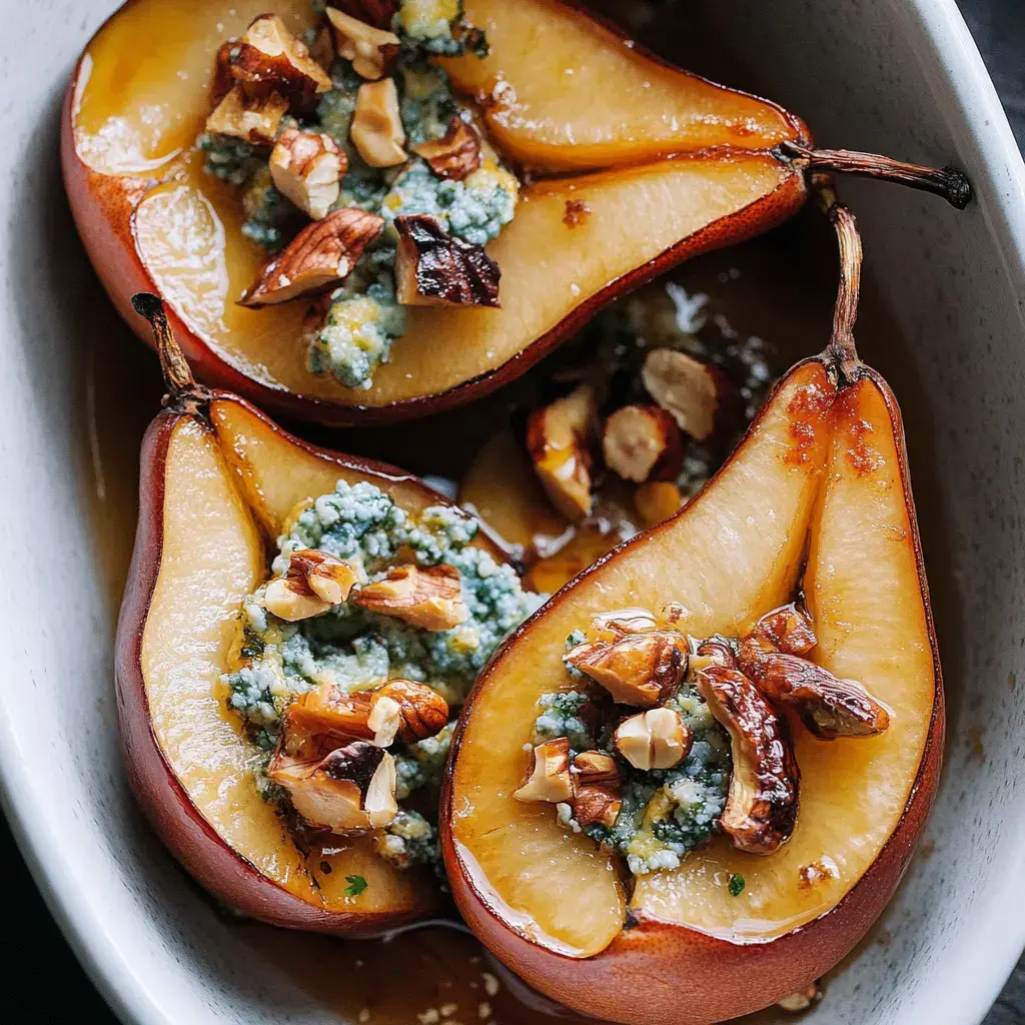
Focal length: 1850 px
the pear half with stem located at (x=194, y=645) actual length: 9 centimeters
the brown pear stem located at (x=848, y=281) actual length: 3 centimeters
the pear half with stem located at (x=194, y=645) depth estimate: 27 centimeters
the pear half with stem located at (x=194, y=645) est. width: 6 centimeters
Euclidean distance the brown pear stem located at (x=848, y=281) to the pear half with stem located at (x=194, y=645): 11 centimeters
